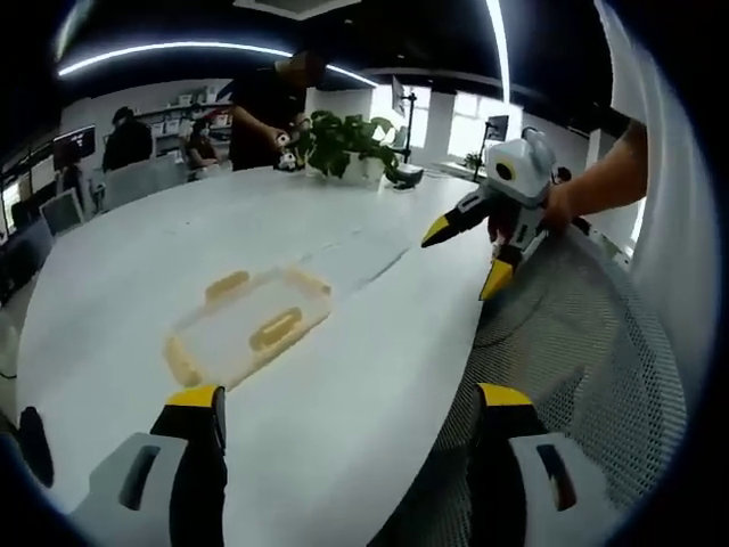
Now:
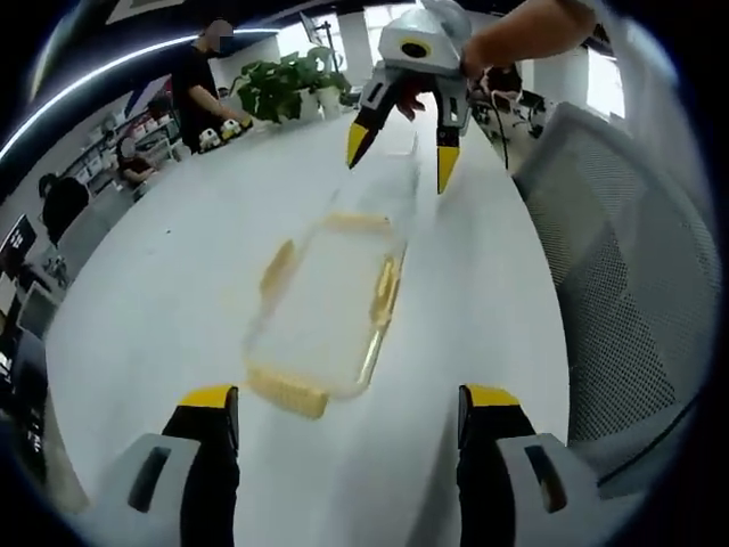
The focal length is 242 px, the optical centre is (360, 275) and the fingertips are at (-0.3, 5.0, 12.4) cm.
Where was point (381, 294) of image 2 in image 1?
[265, 332]
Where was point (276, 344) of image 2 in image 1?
[193, 335]
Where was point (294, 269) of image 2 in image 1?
[240, 294]
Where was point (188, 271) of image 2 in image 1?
[179, 260]
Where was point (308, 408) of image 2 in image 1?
[184, 379]
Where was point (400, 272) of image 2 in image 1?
[307, 331]
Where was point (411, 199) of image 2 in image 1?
[364, 283]
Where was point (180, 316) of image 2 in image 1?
[154, 286]
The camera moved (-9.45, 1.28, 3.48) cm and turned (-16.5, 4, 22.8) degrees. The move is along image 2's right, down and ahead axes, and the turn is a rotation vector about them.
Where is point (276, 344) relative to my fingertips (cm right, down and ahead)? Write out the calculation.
Match in image 1: (193, 335)
Lens distortion: too large to triangulate
Depth by eye ≈ 18.0 cm
Right of the camera ≈ -6.7 cm
Down from the camera ≈ 5.5 cm
Offset = (right, down, depth) − fingertips = (-6.7, 5.5, 18.0) − (-0.3, 5.0, 12.4) = (-6.4, 0.5, 5.6) cm
Between the fingers? no
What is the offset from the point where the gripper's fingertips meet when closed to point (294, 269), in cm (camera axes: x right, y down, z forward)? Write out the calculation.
Match in image 1: (240, 294)
Lens distortion: too large to triangulate
Depth by eye ≈ 23.1 cm
Right of the camera ≈ -6.5 cm
Down from the camera ≈ -0.6 cm
Offset = (right, down, depth) − fingertips = (-6.5, -0.6, 23.1) − (-0.3, 5.0, 12.4) = (-6.2, -5.6, 10.7) cm
Between the fingers? no
